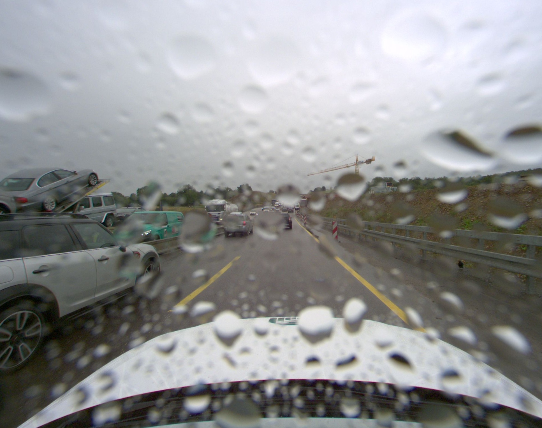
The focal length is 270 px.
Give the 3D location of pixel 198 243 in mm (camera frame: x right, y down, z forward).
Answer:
(-4009, 1635, 15707)

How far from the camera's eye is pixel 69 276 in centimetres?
359

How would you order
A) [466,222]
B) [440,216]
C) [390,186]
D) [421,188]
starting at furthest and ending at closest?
[390,186]
[421,188]
[440,216]
[466,222]

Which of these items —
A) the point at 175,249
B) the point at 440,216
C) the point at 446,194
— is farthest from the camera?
the point at 446,194

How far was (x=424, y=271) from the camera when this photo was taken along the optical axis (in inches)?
274

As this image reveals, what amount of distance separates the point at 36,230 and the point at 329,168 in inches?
523

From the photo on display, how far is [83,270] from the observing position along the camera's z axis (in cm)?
382

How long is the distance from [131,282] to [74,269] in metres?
1.29

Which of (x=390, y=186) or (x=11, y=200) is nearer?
(x=11, y=200)

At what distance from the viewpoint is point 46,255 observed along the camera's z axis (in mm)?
3440

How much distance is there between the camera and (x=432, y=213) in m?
20.5

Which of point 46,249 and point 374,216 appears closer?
point 46,249

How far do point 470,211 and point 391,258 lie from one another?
37.2ft

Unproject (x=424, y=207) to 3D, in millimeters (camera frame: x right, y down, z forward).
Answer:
(13591, -565, 23072)

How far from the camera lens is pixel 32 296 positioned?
3.09m

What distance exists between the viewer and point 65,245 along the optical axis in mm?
3692

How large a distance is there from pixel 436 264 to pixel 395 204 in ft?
79.4

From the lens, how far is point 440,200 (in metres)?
22.1

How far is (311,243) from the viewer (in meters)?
15.1

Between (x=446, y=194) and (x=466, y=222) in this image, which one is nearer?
(x=466, y=222)

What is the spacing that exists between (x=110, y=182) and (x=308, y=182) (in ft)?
34.8

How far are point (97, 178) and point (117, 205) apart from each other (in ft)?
6.89

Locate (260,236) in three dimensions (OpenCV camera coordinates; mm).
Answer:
(-670, 1578, 19065)
